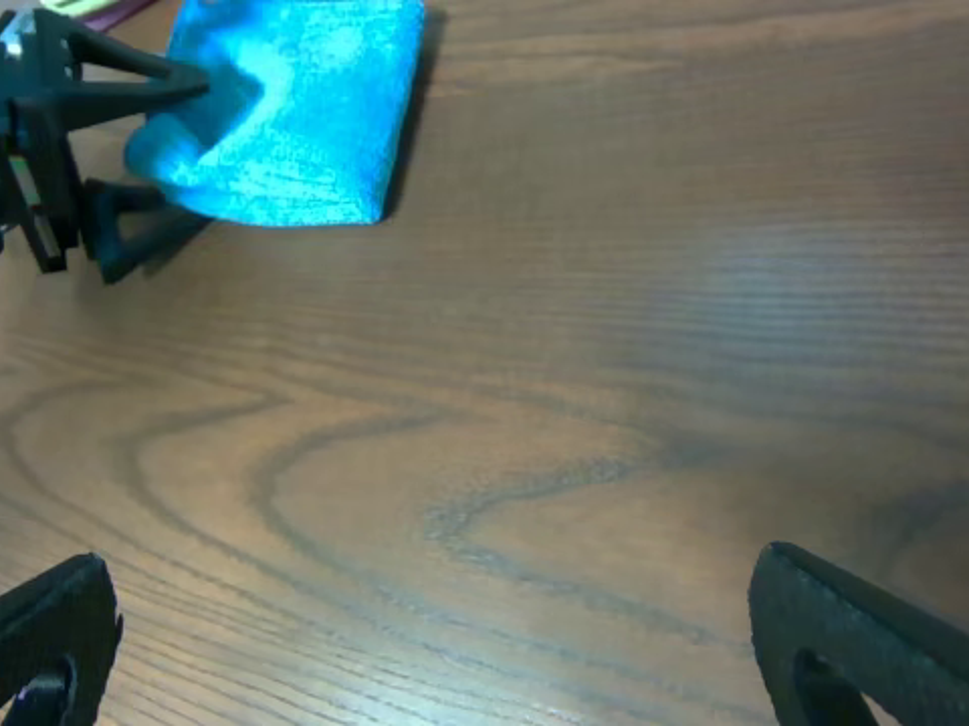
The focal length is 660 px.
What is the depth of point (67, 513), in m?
0.35
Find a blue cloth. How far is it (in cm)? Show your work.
Location: (269, 154)
Edge pixels: (160, 112), (402, 112)
Apparent size = 402 - 160 = 242 px
Real size: about 13.1 cm
Depth = focal length * real size / apparent size = 660 * 13.1 / 242 = 35.7 cm
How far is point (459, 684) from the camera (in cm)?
23.4
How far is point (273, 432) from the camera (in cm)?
31.3
